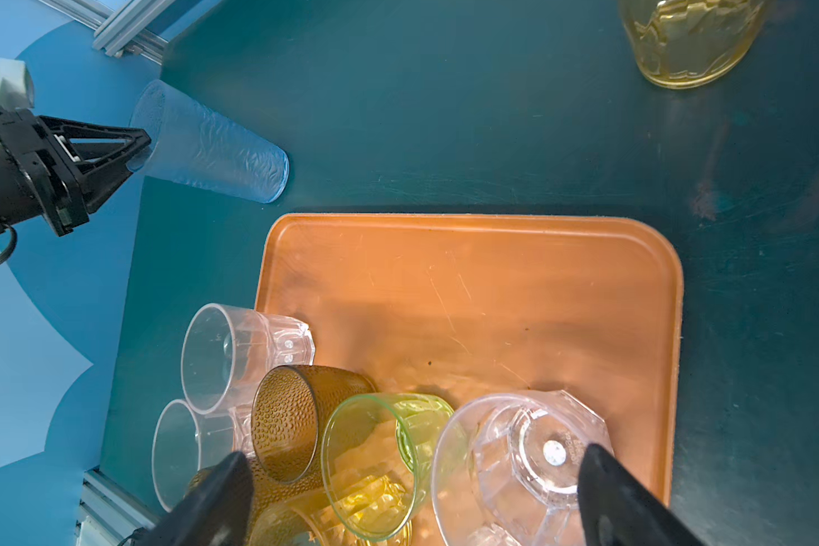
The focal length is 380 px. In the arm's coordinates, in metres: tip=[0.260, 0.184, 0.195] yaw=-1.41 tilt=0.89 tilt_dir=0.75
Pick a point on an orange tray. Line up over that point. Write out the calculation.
Orange tray: pixel (456, 305)
Going straight down, the gripper lands at: (559, 396)
Offset right in the picture ≈ -0.073 m
Offset up in the picture ≈ 0.058 m
Picture right, in the arm's axes = (cos(yaw), sin(yaw)) = (cos(-1.41), sin(-1.41)) = (0.160, -0.987)
Picture up, in the arm's axes = (-sin(yaw), cos(yaw)) = (0.987, 0.160)
Move = offset right × picture right + offset up × picture up = -0.073 × (0.160, -0.987) + 0.058 × (0.987, 0.160) = (0.046, 0.081) m
Target = tip + move = (0.260, 0.184) + (0.046, 0.081) = (0.306, 0.265) m
Length of the move = √(0.046² + 0.081²) = 0.093 m
Lined up to begin with (within 0.02 m)? 0.093 ≥ 0.02, so no
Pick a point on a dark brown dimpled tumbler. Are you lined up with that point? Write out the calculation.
Dark brown dimpled tumbler: pixel (300, 396)
Going straight down, the gripper lands at: (559, 396)
Offset right in the picture ≈ -0.166 m
Offset up in the picture ≈ -0.004 m
Picture right, in the arm's axes = (cos(yaw), sin(yaw)) = (cos(-1.41), sin(-1.41)) = (0.160, -0.987)
Picture up, in the arm's axes = (-sin(yaw), cos(yaw)) = (0.987, 0.160)
Move = offset right × picture right + offset up × picture up = -0.166 × (0.160, -0.987) + (-0.004) × (0.987, 0.160) = (-0.031, 0.163) m
Target = tip + move = (0.260, 0.184) + (-0.031, 0.163) = (0.229, 0.347) m
Length of the move = √((-0.031)² + 0.163²) = 0.166 m
Lined up (within 0.02 m)? 0.166 ≥ 0.02, so no
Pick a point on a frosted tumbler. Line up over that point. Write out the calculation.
Frosted tumbler: pixel (203, 152)
Going straight down, the gripper lands at: (559, 396)
Offset right in the picture ≈ -0.281 m
Offset up in the picture ≈ 0.199 m
Picture right, in the arm's axes = (cos(yaw), sin(yaw)) = (cos(-1.41), sin(-1.41)) = (0.160, -0.987)
Picture up, in the arm's axes = (-sin(yaw), cos(yaw)) = (0.987, 0.160)
Move = offset right × picture right + offset up × picture up = -0.281 × (0.160, -0.987) + 0.199 × (0.987, 0.160) = (0.151, 0.309) m
Target = tip + move = (0.260, 0.184) + (0.151, 0.309) = (0.411, 0.493) m
Length of the move = √(0.151² + 0.309²) = 0.344 m
Lined up to begin with (within 0.02 m)? 0.344 ≥ 0.02, so no
